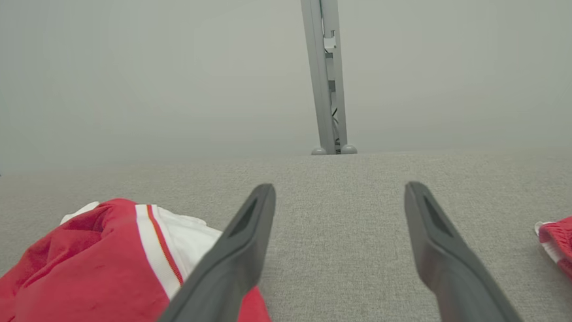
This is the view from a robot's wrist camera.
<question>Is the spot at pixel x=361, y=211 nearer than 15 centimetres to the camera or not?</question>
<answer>nope</answer>
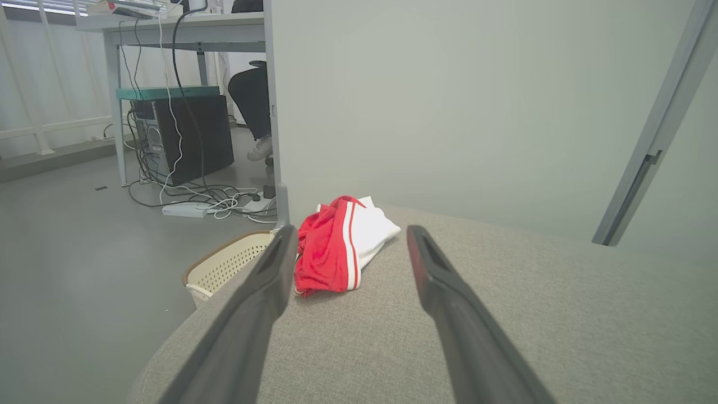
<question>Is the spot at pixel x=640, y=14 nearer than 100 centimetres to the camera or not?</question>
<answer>yep</answer>
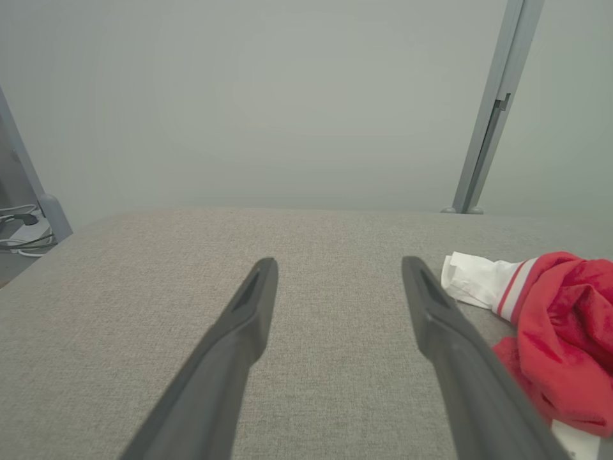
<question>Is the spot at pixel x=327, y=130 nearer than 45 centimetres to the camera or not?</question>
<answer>nope</answer>
